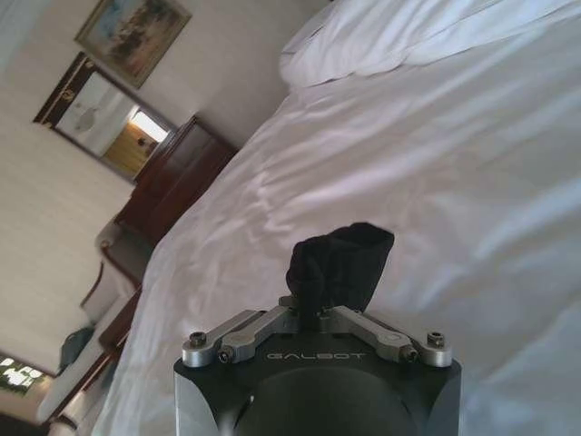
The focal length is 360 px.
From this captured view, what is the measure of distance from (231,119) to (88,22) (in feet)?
4.55

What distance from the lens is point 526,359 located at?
227 mm

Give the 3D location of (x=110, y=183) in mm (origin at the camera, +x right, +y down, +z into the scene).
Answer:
(-1688, -358, 3383)

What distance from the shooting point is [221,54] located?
319.7 centimetres

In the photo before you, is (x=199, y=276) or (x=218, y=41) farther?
(x=218, y=41)

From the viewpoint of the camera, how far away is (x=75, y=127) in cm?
314.0

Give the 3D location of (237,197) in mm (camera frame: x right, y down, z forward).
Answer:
(-146, -70, 1047)

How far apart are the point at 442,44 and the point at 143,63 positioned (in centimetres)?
317.9

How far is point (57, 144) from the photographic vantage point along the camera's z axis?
318.9 cm

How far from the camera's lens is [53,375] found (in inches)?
153.69

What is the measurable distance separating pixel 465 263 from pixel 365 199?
0.704 ft

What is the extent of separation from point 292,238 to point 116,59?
319.9 centimetres

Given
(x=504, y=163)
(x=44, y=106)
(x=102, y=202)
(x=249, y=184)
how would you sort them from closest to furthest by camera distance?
(x=504, y=163) < (x=249, y=184) < (x=44, y=106) < (x=102, y=202)

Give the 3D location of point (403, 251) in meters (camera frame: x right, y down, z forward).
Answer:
(0.121, 0.031, 0.369)

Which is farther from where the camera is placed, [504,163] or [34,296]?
[34,296]

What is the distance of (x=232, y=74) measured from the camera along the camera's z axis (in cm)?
327.1

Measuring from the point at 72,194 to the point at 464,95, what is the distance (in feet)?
12.07

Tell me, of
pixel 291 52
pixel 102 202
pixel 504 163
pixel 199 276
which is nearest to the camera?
pixel 504 163

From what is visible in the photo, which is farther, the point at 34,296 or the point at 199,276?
the point at 34,296

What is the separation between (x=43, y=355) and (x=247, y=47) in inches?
150.67

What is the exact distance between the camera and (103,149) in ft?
10.65

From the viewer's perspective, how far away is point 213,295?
710mm

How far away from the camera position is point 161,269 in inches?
52.00
